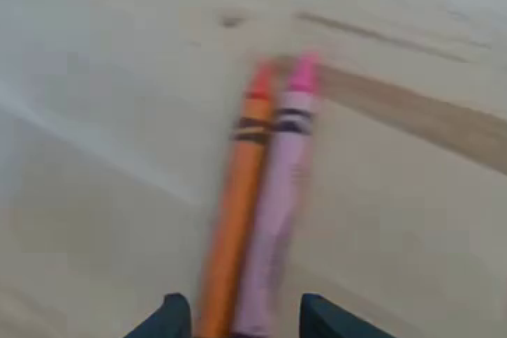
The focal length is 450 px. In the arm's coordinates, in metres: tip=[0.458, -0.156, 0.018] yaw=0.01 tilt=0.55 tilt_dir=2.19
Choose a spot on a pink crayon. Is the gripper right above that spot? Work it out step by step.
Pink crayon: pixel (277, 201)
Spot straight below the gripper: (270, 307)
Gap right in the picture ~ 0.002 m
Gap up in the picture ~ 0.029 m
Picture right, in the arm's axes = (cos(yaw), sin(yaw)) = (cos(0.01), sin(0.01)) = (1.000, 0.010)
Picture up, in the arm's axes = (-sin(yaw), cos(yaw)) = (-0.010, 1.000)
Move = gap right * picture right + gap up * picture up = 0.002 * (1.000, 0.010) + 0.029 * (-0.010, 1.000) = (0.002, 0.029) m
New position = tip + move = (0.458, -0.156) + (0.002, 0.029) = (0.460, -0.127) m
Distance to move = sqrt(0.002**2 + 0.029**2) = 0.029 m
Lined up (within 0.02 m)? 0.029 >= 0.02, so no
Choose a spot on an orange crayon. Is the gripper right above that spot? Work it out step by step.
Orange crayon: pixel (254, 123)
Spot straight below the gripper: (270, 307)
Gap right in the picture ~ -0.003 m
Gap up in the picture ~ 0.051 m
Picture right, in the arm's axes = (cos(yaw), sin(yaw)) = (cos(0.01), sin(0.01)) = (1.000, 0.010)
Picture up, in the arm's axes = (-sin(yaw), cos(yaw)) = (-0.010, 1.000)
Move = gap right * picture right + gap up * picture up = -0.003 * (1.000, 0.010) + 0.051 * (-0.010, 1.000) = (-0.004, 0.051) m
New position = tip + move = (0.458, -0.156) + (-0.004, 0.051) = (0.454, -0.105) m
Distance to move = sqrt((-0.004)**2 + 0.051**2) = 0.051 m
Lined up (within 0.02 m)? 0.051 >= 0.02, so no
